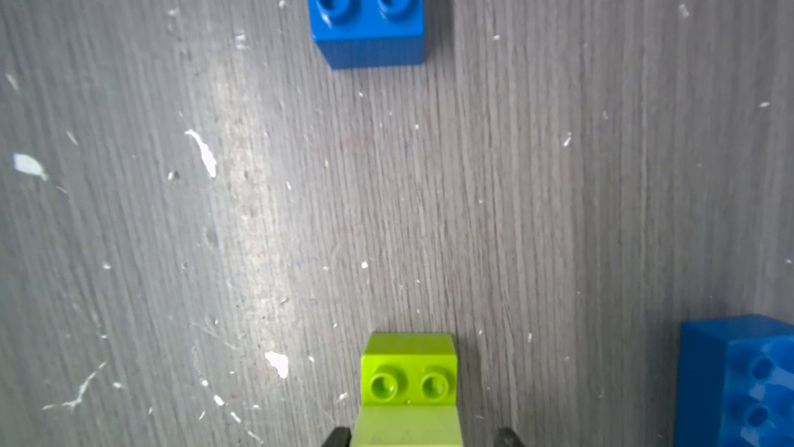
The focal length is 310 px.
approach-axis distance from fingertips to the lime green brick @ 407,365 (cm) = 1
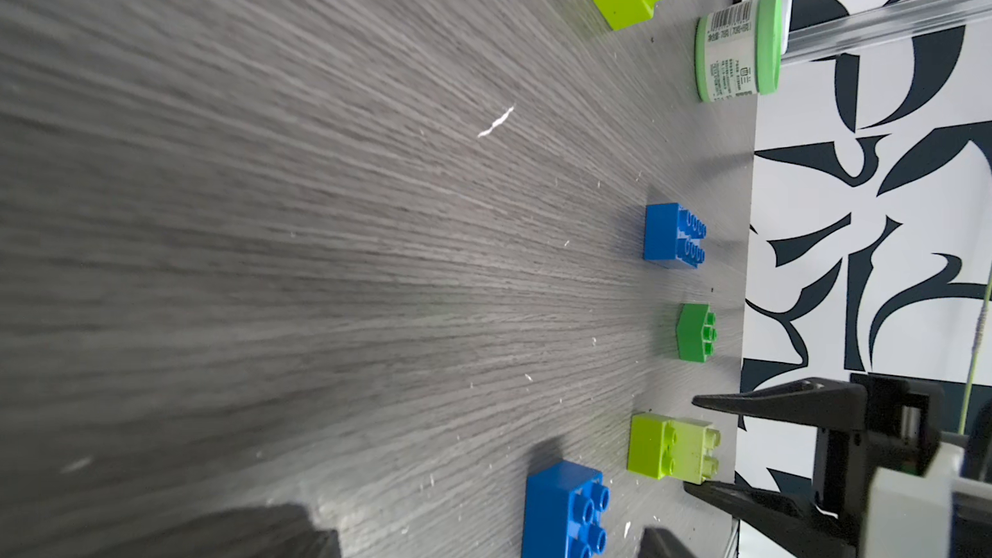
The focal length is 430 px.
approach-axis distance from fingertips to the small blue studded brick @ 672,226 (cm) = 18
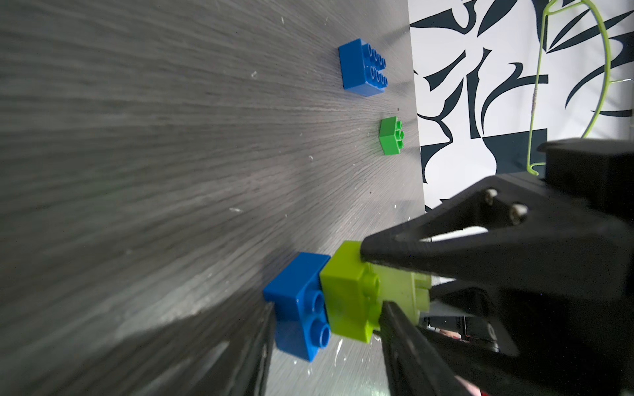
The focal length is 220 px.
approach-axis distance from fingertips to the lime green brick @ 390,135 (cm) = 19
